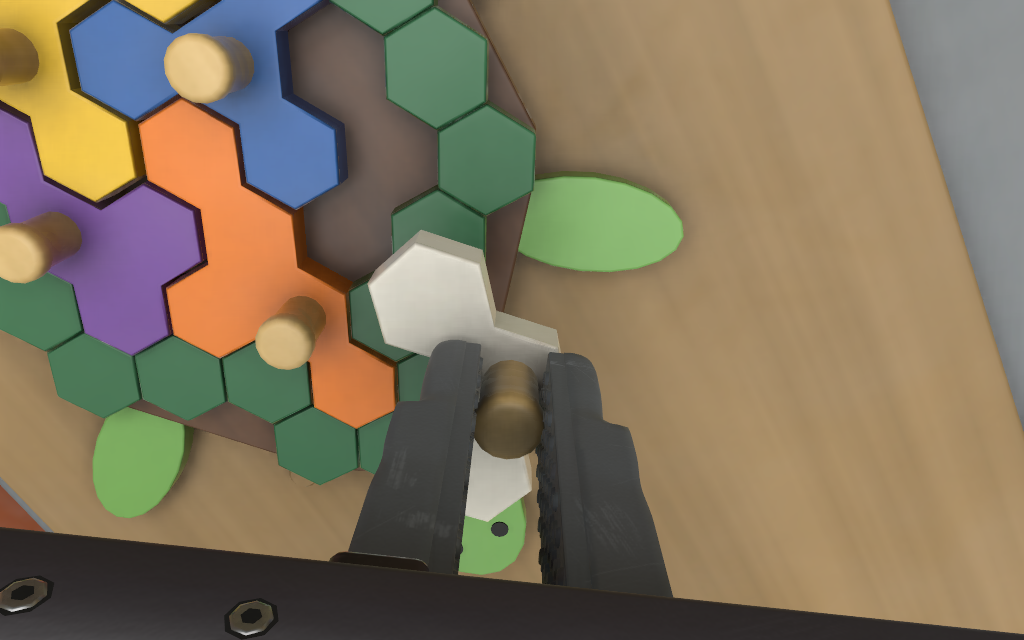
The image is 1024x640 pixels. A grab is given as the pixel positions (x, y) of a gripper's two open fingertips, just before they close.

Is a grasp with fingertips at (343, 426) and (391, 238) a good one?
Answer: No

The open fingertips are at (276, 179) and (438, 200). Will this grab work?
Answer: No

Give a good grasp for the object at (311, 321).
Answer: [[242, 283], [357, 354]]

